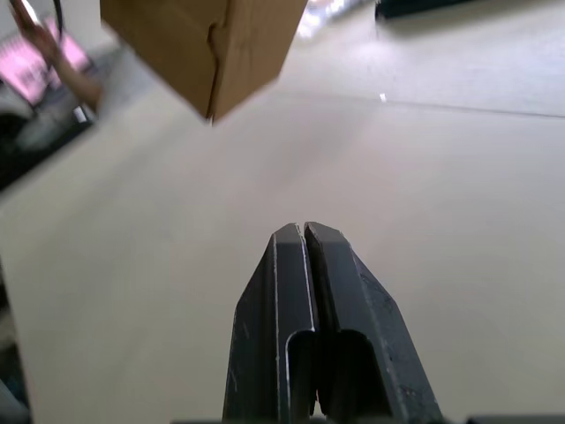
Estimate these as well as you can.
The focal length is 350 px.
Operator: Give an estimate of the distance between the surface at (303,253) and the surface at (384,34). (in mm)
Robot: 457
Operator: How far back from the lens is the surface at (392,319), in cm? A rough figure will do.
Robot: 6
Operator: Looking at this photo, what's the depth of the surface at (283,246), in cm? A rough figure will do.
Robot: 8
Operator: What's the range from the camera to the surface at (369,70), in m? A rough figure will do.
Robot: 0.39
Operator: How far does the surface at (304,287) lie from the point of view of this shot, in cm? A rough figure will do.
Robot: 7
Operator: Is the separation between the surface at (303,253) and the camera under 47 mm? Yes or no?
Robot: No.
